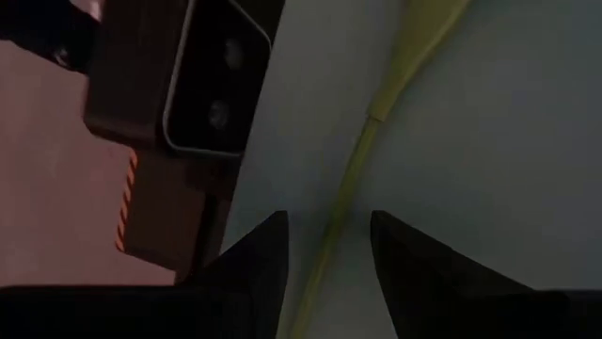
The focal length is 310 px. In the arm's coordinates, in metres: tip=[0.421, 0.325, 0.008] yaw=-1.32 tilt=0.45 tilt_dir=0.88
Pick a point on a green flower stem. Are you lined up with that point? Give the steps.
Green flower stem: at (350, 179)
Where the gripper would land: (333, 222)
Offset right in the image ≈ 0.006 m
Offset up in the image ≈ 0.016 m
Image right, in the arm's axes = (cos(yaw), sin(yaw)) = (cos(-1.32), sin(-1.32)) = (0.248, -0.969)
Image up, in the arm's axes = (-sin(yaw), cos(yaw)) = (0.969, 0.248)
Move = offset right · image right + offset up · image up = 0.006 · (0.248, -0.969) + 0.016 · (0.969, 0.248) = (0.017, -0.002) m
Goal = tip + move = (0.421, 0.325) + (0.017, -0.002) = (0.438, 0.323) m
Length of the move = √(0.017² + (-0.002)²) = 0.017 m
Lined up (within 0.02 m)? 0.017 < 0.02, so yes
